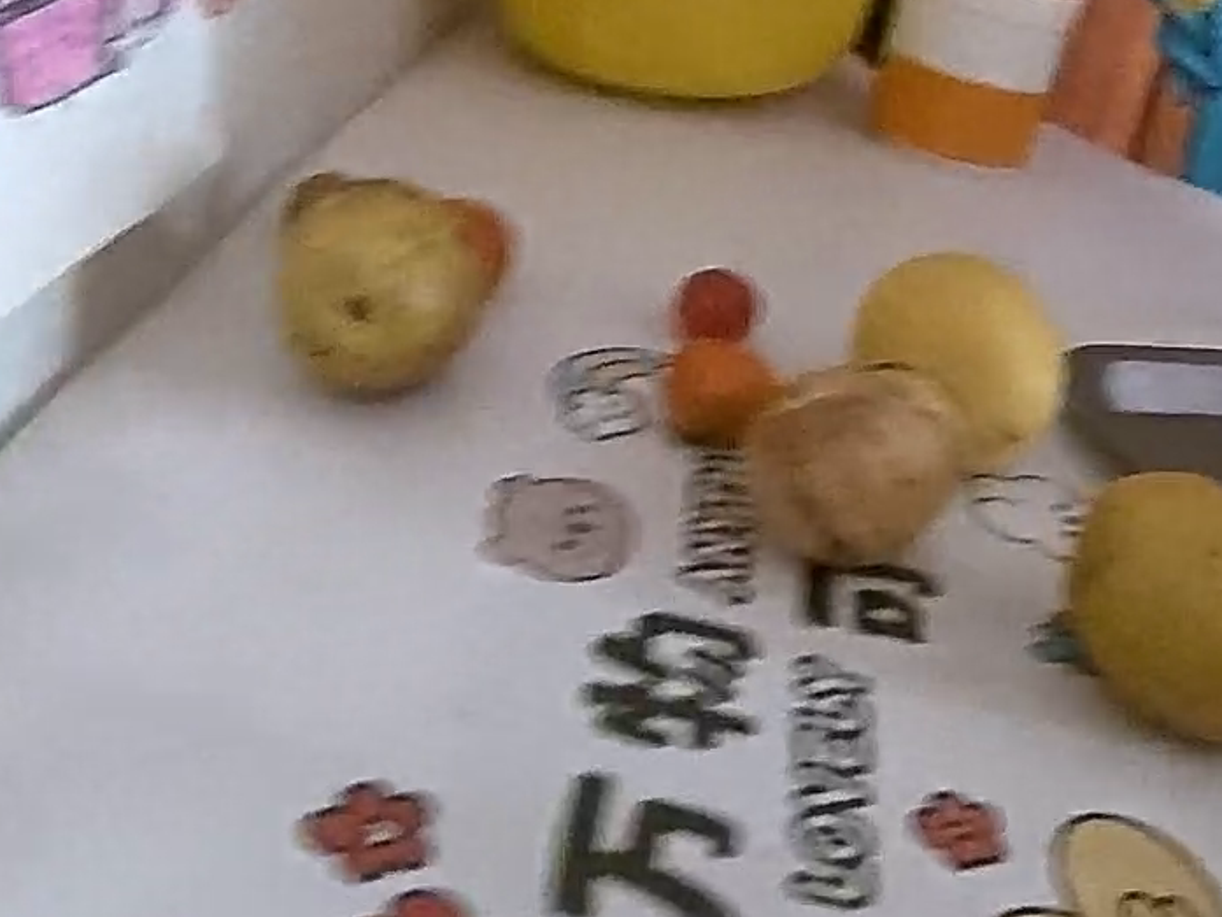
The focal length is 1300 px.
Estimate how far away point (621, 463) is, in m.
0.318
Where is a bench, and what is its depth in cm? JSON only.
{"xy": [172, 695], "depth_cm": 23.4}
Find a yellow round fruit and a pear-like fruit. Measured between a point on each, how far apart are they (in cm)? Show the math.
Yellow round fruit: pixel (961, 344), depth ~ 31.2 cm
Pear-like fruit: pixel (374, 286), depth ~ 28.8 cm
Difference in the image plane ~ 14.3 cm
Depth difference = 31.2 - 28.8 = 2.4 cm
Distance = sqrt(difference in the image plane**2 + depth difference**2) = sqrt(14.3**2 + 2.4**2) = 14.5 cm
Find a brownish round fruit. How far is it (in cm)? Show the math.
Location: (856, 458)
Edges: (776, 548), (929, 377)
Apparent size = sqrt((929 - 776)**2 + (548 - 377)**2) = 229 px
Actual size ~ 5.2 cm
Distance from the camera = focal length * actual size / apparent size = 1300 * 5.2 / 229 = 29.5 cm
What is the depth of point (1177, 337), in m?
0.453
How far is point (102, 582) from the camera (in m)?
0.253
